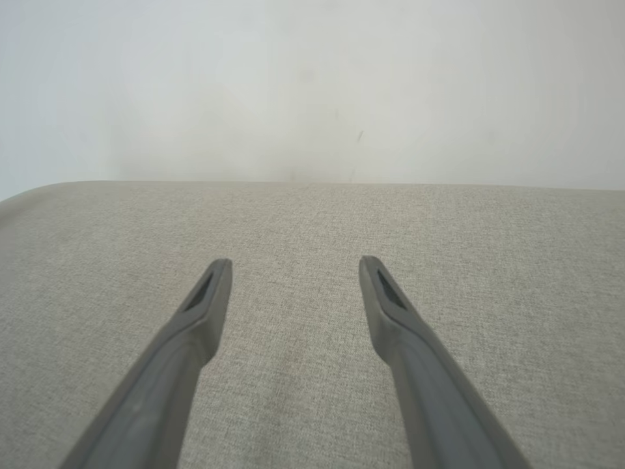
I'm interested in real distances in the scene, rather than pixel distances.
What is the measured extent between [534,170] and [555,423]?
1.386ft

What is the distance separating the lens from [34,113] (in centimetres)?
65.9

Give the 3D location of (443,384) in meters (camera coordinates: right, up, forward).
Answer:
(0.028, -0.032, 0.066)

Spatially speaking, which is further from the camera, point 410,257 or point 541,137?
point 541,137

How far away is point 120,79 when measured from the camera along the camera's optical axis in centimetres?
56.1

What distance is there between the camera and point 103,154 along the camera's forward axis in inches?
25.98

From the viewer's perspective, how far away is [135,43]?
20.56 inches

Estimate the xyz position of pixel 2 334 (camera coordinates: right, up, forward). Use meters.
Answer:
(-0.209, -0.067, 0.200)

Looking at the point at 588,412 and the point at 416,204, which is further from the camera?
the point at 416,204

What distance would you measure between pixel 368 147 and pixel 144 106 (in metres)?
0.403

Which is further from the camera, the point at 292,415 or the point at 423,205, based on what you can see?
the point at 423,205

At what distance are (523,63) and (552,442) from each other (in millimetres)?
431

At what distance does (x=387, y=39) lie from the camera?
1.390 ft

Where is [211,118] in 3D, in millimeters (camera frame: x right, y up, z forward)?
(-171, 195, 551)

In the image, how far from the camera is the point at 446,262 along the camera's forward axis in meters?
0.208

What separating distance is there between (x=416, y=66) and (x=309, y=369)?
418mm

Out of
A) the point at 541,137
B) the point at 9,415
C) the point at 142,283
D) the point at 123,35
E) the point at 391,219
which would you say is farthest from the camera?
the point at 123,35

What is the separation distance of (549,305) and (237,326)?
17.2cm

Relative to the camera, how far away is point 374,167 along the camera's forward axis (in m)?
0.511

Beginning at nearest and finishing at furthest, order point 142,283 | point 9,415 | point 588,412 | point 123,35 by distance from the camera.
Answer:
point 588,412, point 9,415, point 142,283, point 123,35

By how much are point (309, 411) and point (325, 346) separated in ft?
0.114

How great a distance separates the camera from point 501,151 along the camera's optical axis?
0.447 metres

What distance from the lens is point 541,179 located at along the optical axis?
0.449m
